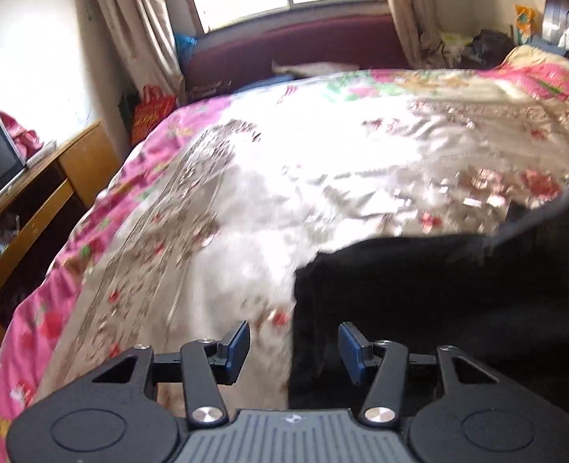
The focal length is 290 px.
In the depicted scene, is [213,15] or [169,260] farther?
[213,15]

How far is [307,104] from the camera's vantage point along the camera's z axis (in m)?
0.82

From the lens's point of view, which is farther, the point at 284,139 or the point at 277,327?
the point at 284,139

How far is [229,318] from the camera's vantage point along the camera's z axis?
291mm

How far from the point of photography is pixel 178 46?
1822 millimetres

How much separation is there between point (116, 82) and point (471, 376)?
2675 millimetres

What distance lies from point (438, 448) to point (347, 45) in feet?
7.36

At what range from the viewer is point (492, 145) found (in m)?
0.46

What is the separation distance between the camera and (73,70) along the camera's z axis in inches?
56.42

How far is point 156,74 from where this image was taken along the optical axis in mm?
1812

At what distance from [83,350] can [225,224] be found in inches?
10.79

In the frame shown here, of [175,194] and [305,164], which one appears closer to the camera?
[305,164]

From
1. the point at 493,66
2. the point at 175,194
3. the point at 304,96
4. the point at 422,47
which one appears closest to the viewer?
the point at 175,194

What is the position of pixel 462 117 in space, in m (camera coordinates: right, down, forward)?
(0.426, -0.288, 0.578)

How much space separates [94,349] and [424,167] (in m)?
0.56

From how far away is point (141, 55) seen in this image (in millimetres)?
1719

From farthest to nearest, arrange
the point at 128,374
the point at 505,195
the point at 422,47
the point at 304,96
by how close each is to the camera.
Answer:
the point at 422,47, the point at 304,96, the point at 505,195, the point at 128,374

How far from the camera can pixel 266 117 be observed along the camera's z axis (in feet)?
2.53

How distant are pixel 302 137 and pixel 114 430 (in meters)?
0.60

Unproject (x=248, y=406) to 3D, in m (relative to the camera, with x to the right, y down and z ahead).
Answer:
(-0.032, 0.148, 0.218)

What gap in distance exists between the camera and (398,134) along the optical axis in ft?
1.80

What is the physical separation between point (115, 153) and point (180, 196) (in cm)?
100.0

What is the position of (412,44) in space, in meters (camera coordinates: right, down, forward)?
(0.908, -1.386, 1.667)
